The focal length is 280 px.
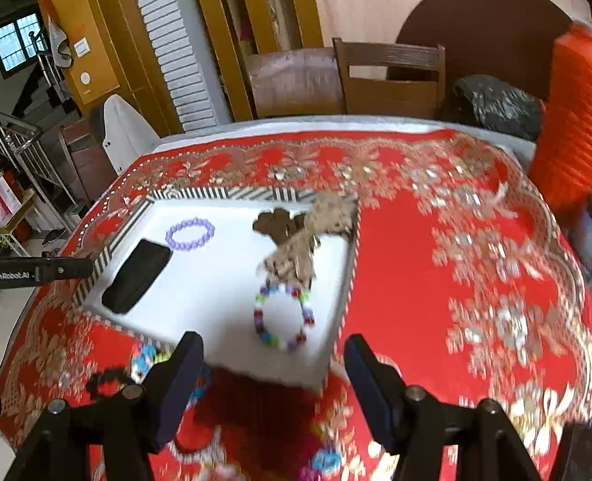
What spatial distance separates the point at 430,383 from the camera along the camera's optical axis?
0.196m

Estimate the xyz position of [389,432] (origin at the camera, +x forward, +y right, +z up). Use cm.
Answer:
(6.2, 2.9, -5.4)

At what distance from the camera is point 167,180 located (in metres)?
0.496

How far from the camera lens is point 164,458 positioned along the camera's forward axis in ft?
0.545

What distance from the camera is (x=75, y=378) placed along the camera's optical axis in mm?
221

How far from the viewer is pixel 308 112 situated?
0.985m

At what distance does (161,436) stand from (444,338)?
0.811 feet

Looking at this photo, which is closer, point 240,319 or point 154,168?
point 240,319

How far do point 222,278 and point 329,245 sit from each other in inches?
5.07

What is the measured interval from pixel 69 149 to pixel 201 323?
122.0cm

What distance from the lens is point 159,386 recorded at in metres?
0.071

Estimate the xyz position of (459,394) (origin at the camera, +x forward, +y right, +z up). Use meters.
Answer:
(0.182, 0.148, -0.129)

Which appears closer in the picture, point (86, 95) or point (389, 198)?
point (389, 198)

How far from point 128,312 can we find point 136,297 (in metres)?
0.023

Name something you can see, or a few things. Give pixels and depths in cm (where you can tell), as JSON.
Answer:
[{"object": "black bead bracelet", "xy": [108, 380]}, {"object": "purple bead bracelet", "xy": [190, 234]}, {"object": "multicolour bracelet", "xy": [284, 317]}, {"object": "orange ribbed container", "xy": [580, 117]}, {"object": "black pouch", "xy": [138, 276], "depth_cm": 29.3}]

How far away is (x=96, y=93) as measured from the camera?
91.6cm

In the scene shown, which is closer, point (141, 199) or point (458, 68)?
point (141, 199)

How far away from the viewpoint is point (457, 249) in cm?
29.2
